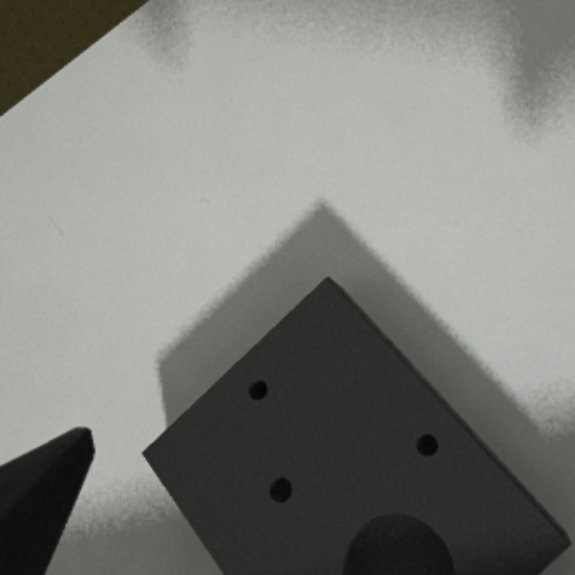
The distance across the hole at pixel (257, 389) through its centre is 0.005 m.
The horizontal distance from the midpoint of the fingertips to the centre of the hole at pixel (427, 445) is 0.005 m.
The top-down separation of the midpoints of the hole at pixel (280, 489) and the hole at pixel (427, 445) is 0.033 m.
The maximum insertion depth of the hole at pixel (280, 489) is 0.006 m.
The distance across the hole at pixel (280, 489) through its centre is 0.005 m.
